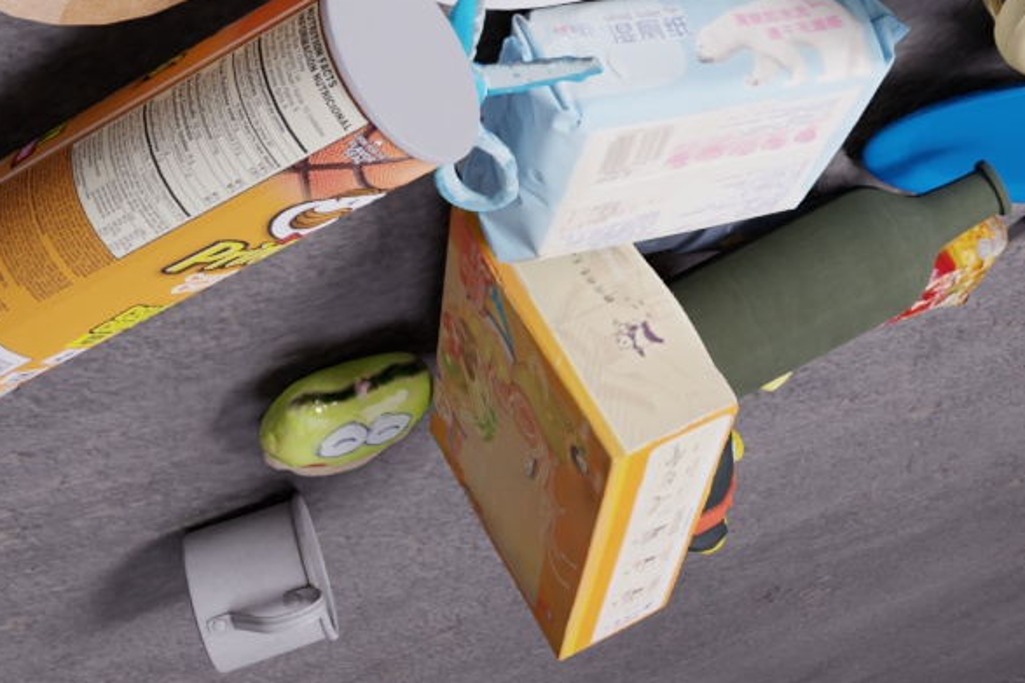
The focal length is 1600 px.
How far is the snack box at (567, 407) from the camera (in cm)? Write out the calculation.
Edges: (452, 215), (667, 602)
True size ≈ 20.7 cm
Size in pixels = √((667 − 452)² + (602 − 215)²) = 443 px
Depth = focal length × true size / size in pixels = 1600 × 20.7 / 443 = 74.8 cm
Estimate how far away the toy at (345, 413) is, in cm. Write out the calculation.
Edges: (258, 441), (431, 388)
True size ≈ 9.4 cm
Size in pixels = √((431 − 258)² + (441 − 388)²) = 181 px
Depth = focal length × true size / size in pixels = 1600 × 9.4 / 181 = 83.1 cm
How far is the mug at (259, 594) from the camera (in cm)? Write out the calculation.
Edges: (234, 516), (277, 656)
True size ≈ 8.2 cm
Size in pixels = √((277 − 234)² + (656 − 516)²) = 146 px
Depth = focal length × true size / size in pixels = 1600 × 8.2 / 146 = 89.9 cm
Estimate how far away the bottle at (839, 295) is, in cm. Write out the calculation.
Edges: (700, 341), (1003, 185)
True size ≈ 17.5 cm
Size in pixels = √((1003 − 700)² + (341 − 185)²) = 341 px
Depth = focal length × true size / size in pixels = 1600 × 17.5 / 341 = 82.1 cm
